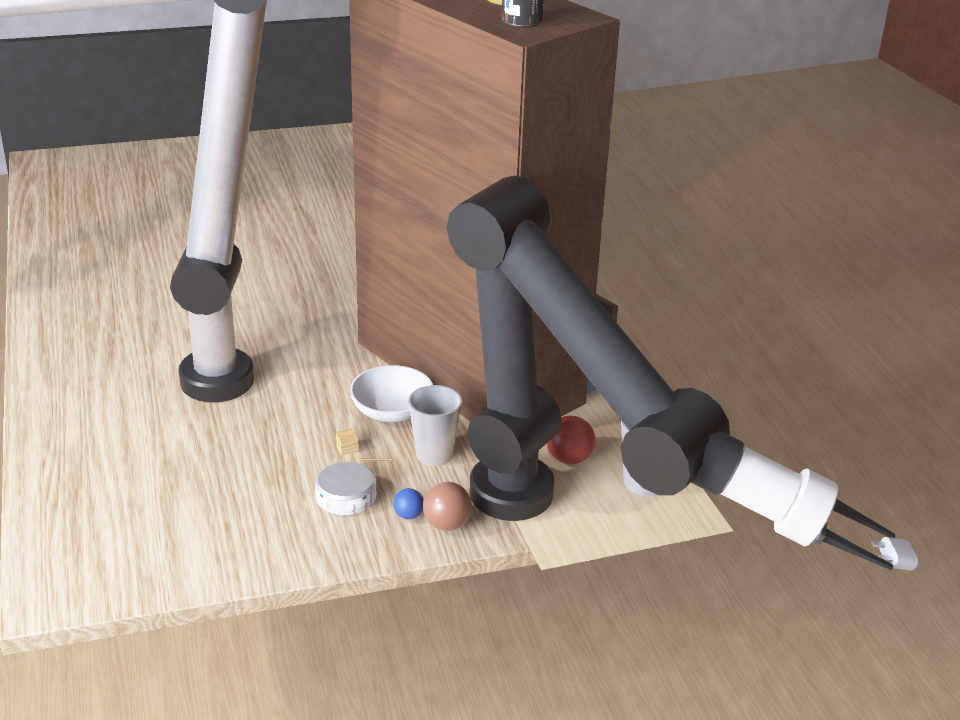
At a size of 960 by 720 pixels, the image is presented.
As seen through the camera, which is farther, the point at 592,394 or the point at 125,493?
the point at 592,394

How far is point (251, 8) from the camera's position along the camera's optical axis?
173.8 centimetres

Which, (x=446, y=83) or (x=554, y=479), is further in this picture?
(x=554, y=479)

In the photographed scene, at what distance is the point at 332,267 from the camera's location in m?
2.441

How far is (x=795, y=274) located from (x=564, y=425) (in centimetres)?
214.3

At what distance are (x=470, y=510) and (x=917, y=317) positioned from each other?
2.281 meters

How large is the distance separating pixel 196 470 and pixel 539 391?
513 millimetres

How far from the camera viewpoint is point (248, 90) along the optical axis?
1831 mm

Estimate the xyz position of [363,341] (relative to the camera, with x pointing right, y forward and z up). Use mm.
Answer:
(-192, 2219, 30)

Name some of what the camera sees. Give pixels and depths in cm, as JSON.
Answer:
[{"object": "cup", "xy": [434, 423], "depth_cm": 191.2}, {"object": "ball", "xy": [447, 506], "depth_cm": 180.7}]

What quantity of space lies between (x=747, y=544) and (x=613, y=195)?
166.8 cm

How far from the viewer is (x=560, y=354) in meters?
2.004

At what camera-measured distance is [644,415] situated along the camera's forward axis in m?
1.555

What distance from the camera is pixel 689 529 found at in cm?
186.5

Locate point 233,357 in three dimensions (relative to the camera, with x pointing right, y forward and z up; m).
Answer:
(-0.382, 2.087, 0.004)

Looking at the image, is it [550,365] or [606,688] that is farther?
[606,688]

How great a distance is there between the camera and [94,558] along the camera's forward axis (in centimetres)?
178.3

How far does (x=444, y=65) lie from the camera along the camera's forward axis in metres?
1.801
